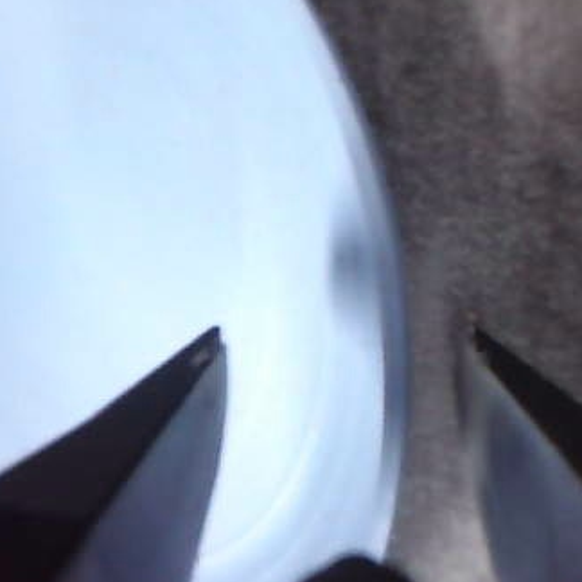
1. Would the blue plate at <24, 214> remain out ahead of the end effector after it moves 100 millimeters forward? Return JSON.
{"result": false}
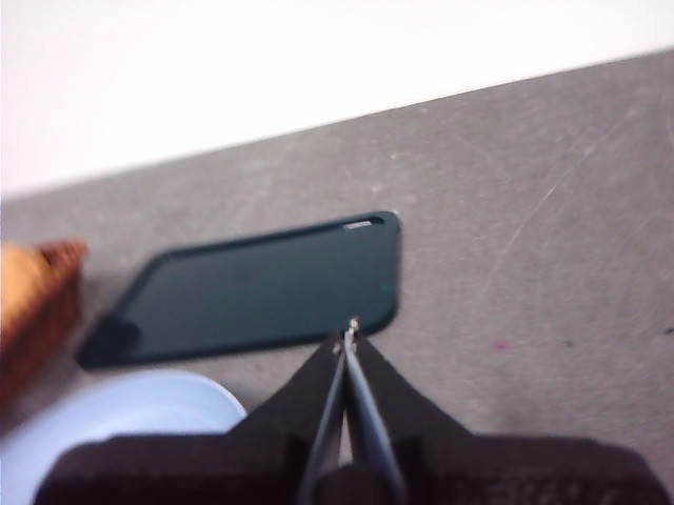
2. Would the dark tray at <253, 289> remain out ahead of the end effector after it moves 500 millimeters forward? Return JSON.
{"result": false}
